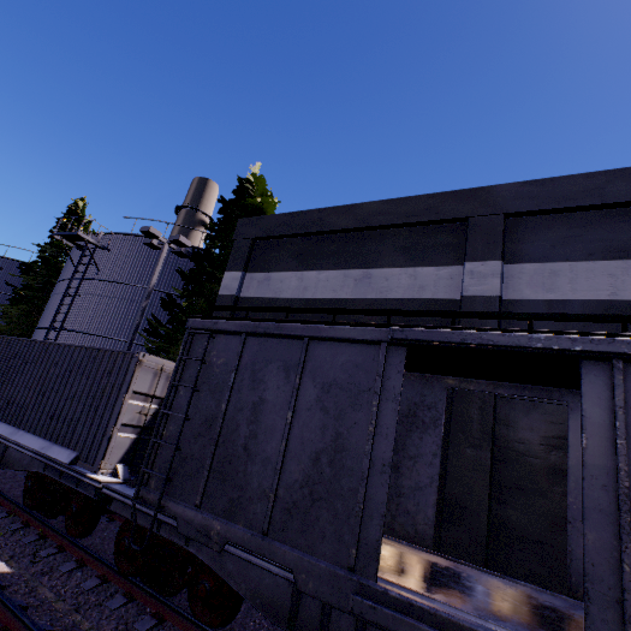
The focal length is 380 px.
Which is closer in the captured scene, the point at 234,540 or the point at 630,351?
the point at 630,351

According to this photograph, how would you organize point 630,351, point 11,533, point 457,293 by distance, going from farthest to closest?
point 457,293 > point 11,533 > point 630,351

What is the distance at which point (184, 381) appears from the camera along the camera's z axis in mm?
7317

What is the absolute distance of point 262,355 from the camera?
6.66 metres

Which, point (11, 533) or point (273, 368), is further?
point (11, 533)

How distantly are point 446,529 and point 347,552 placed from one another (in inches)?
193

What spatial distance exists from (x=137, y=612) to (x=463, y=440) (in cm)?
720

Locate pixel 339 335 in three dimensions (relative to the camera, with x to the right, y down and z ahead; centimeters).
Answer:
(37, 31, 600)

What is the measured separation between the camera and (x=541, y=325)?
948cm

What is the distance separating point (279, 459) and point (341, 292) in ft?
24.6

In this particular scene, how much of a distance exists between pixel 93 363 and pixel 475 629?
9287mm

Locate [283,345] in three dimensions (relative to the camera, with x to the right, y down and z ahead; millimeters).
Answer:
(-554, 498, 6528)

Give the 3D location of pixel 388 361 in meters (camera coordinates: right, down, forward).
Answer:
(1.05, 0.64, 5.55)

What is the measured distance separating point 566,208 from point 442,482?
24.9 ft

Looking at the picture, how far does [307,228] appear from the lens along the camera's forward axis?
13.9 meters

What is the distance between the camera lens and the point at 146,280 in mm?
21295

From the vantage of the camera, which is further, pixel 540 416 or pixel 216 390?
pixel 540 416

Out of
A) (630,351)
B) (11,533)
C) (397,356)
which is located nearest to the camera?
(630,351)

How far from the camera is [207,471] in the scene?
20.6ft

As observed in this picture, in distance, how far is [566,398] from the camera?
688 cm

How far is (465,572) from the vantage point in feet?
20.2

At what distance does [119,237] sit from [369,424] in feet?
71.9

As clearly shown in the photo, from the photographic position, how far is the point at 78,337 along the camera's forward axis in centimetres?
2059
